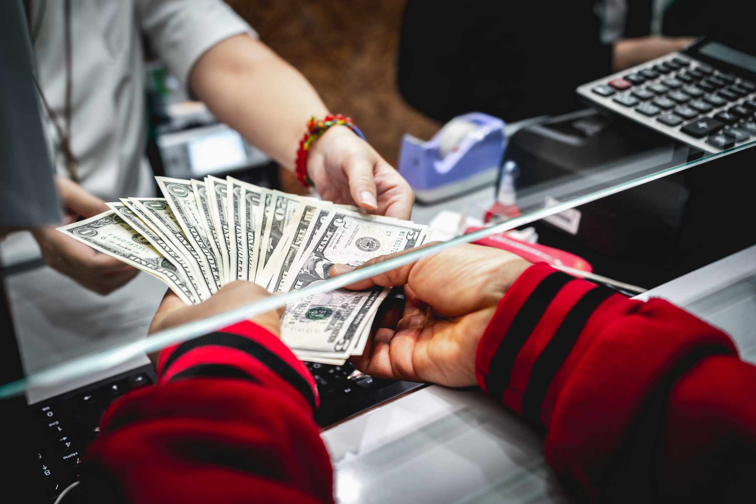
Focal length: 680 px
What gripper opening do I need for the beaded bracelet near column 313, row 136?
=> Around 0.065 m
